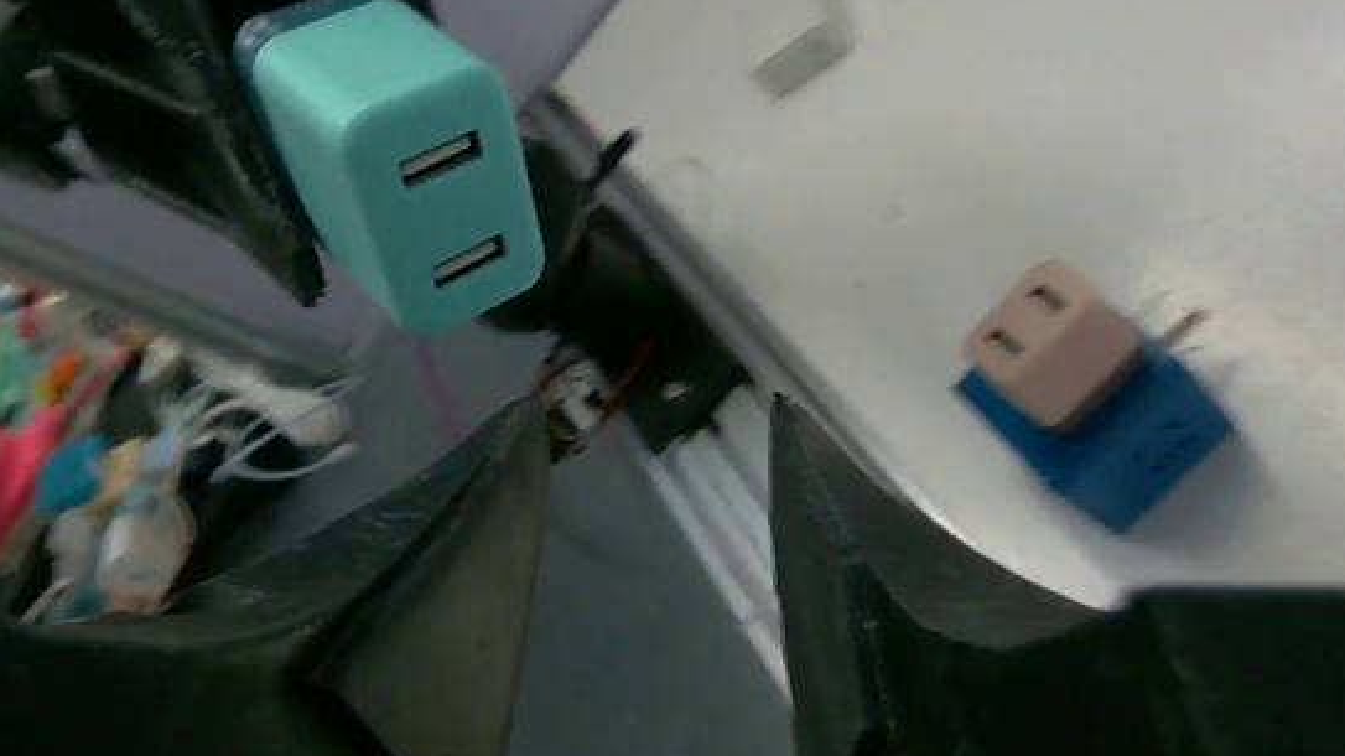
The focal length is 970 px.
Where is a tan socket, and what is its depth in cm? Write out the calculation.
Position in the image: (1051, 345)
Edges: (1005, 298), (1105, 398)
Apparent size = sqrt((1105 - 1005)^2 + (398 - 298)^2) = 141 px
Real size: about 4.4 cm
Depth = focal length * real size / apparent size = 970 * 4.4 / 141 = 30.3 cm
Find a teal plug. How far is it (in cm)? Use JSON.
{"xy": [390, 122], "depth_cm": 12.9}
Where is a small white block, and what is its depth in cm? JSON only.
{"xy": [798, 35], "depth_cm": 55.8}
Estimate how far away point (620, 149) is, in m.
0.62
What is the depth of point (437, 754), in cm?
8.4
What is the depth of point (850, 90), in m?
0.55
